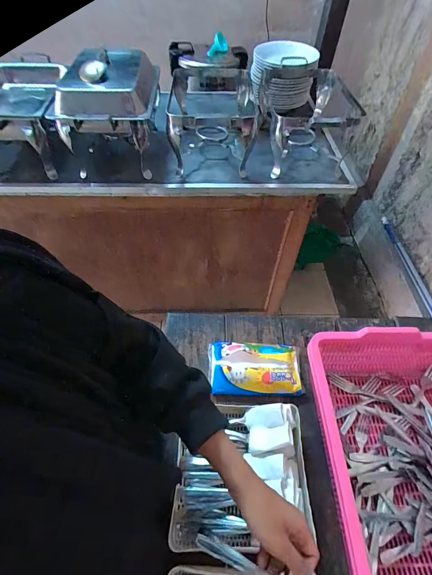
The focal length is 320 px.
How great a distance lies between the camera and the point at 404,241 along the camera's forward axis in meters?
1.63

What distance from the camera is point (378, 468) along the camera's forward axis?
0.54 metres

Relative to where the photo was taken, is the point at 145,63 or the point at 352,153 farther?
the point at 352,153

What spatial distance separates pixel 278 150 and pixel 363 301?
1.17 m

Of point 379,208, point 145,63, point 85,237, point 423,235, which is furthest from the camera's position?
point 379,208

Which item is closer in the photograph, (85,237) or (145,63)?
(145,63)

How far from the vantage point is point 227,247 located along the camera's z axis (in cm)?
114.6

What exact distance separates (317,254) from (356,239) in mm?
427

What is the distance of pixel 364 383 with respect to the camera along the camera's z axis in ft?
2.08

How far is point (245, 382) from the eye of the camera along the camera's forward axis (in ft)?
2.04

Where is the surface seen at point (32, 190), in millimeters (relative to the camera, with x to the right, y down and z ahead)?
(-529, -280, 919)

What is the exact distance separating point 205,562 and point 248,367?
1.001 feet

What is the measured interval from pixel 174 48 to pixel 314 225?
3.651 feet

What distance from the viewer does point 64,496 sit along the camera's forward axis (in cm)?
47.5

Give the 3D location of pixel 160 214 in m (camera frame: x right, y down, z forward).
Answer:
(-0.170, -0.224, 0.981)

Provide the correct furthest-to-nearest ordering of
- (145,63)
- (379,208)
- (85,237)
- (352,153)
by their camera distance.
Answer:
(352,153), (379,208), (85,237), (145,63)

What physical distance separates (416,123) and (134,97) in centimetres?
132.8

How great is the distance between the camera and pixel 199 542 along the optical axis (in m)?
0.38

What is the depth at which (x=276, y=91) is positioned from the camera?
1.06 m

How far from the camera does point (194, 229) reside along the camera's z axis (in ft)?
3.46

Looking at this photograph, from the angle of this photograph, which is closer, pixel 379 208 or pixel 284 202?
pixel 284 202

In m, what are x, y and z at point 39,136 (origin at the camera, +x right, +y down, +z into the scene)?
(-0.445, -0.383, 0.805)

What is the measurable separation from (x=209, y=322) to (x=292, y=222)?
50.8 centimetres
